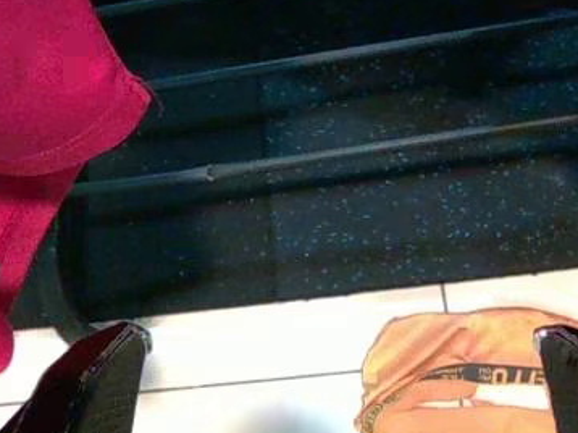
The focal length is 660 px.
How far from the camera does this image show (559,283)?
708mm

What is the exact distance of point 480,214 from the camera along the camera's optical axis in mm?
741

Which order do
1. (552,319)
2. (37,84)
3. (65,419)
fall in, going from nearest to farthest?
(65,419), (37,84), (552,319)

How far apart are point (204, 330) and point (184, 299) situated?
0.042m

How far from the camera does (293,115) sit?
79.2cm

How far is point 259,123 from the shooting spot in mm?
791

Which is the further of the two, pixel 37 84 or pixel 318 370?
pixel 318 370

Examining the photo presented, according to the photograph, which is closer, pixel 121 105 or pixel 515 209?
pixel 121 105

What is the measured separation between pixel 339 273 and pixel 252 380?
154 mm

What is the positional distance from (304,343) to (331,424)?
9.3 cm

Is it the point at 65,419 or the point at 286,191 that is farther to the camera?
the point at 286,191

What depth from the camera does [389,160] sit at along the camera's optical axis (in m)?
0.771

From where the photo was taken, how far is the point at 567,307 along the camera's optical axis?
27.46 inches

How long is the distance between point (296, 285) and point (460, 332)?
0.189 meters

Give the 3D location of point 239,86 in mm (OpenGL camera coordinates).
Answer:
(-59, 156, -806)

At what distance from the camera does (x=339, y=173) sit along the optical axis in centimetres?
77.4

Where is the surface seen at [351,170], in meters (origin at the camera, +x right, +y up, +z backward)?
(0.073, 0.053, -0.774)

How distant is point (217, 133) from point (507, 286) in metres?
0.378

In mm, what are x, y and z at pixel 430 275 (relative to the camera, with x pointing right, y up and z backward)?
(158, -66, -727)

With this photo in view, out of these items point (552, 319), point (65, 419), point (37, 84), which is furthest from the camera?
point (552, 319)

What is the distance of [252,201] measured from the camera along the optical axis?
2.563ft

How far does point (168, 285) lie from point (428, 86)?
386 mm

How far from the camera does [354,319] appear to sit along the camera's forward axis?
0.730 meters
